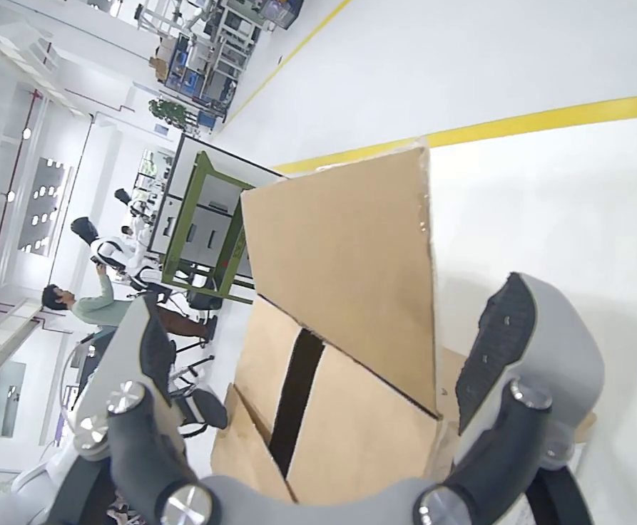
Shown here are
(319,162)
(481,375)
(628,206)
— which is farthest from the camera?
(319,162)

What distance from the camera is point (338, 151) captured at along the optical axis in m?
2.198

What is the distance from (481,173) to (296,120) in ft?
9.630

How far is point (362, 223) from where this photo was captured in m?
0.164

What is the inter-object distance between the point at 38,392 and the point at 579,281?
6900mm

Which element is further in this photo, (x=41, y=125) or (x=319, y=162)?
(x=41, y=125)

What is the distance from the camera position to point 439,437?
143mm

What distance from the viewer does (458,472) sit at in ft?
0.201

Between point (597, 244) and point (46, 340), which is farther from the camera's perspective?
point (46, 340)

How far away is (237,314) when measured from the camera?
123.27 inches

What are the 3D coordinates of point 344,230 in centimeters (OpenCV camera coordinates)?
(1.2, -1.7, 18.1)

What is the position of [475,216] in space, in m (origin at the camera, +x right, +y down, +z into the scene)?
(0.161, -0.048, 0.351)

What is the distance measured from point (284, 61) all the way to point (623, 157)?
4.213 m

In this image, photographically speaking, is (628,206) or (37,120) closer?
(628,206)

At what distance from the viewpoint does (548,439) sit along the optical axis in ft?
0.227

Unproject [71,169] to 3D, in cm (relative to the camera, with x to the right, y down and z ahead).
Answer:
(-423.0, -158.9, 579.1)

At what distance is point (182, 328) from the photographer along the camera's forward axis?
3.436m

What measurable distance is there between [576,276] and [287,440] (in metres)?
0.271

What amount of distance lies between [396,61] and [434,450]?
7.056 feet

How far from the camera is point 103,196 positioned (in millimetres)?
5767

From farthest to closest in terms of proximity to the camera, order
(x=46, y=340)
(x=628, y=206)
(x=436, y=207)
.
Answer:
(x=46, y=340) → (x=436, y=207) → (x=628, y=206)

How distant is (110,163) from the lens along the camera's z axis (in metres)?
5.803

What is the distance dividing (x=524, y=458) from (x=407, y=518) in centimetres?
2.5
